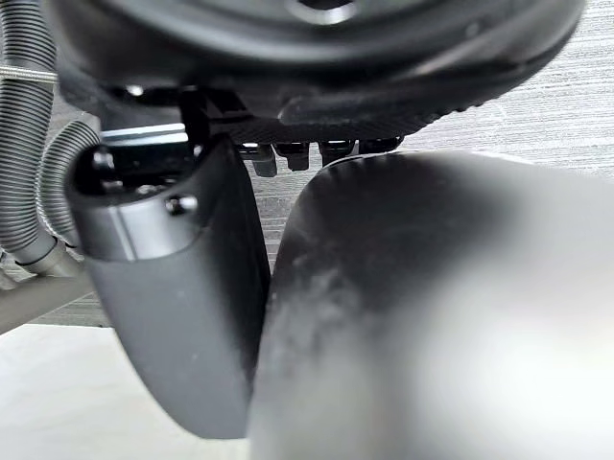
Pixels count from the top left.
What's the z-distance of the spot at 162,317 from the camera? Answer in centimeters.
around 5.5 cm

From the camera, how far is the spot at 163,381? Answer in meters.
around 0.062 m

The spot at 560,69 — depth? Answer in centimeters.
around 57.7 cm

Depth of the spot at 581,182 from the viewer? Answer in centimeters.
around 8.4 cm

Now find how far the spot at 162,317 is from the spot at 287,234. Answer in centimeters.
around 4.7 cm

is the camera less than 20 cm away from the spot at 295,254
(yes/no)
yes

